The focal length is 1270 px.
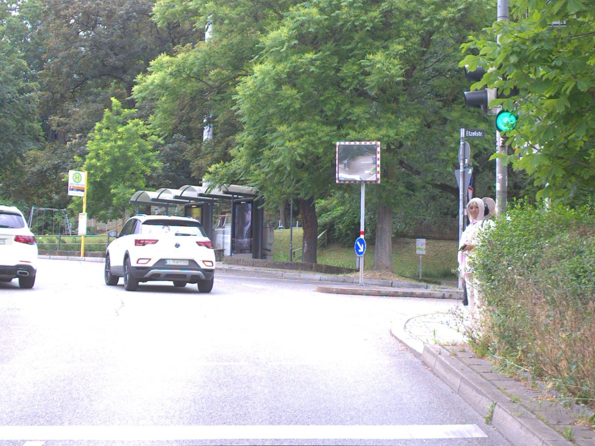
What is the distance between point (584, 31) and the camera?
37.6 ft

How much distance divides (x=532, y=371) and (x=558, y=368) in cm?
118

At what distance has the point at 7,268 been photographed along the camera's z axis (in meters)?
23.6

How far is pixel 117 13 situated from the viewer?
7002cm

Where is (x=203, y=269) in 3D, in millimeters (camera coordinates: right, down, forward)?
(-1825, 904, 24871)

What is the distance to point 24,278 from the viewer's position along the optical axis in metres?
24.1

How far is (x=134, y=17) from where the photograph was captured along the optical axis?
212 ft

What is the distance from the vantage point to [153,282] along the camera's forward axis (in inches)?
983

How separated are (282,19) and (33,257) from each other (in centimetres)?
1578

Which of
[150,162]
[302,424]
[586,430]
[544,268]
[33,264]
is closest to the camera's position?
[586,430]

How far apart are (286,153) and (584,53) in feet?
75.8

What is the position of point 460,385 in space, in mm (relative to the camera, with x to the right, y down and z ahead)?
(1345, 1335, 10547)

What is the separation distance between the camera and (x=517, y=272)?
35.3 ft

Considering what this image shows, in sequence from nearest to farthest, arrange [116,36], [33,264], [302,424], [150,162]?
[302,424], [33,264], [150,162], [116,36]

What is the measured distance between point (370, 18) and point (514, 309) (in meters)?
23.1

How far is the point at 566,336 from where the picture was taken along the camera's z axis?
29.7 ft

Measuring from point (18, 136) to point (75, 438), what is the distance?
51646mm

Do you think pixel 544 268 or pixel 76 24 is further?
pixel 76 24

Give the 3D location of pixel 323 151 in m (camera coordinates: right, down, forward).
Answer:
(0.73, -2.03, 36.27)

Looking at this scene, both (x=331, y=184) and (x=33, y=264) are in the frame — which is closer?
(x=33, y=264)

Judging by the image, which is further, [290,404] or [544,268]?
[544,268]

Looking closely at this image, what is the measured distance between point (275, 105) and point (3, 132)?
27233 mm

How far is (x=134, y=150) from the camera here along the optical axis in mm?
55631
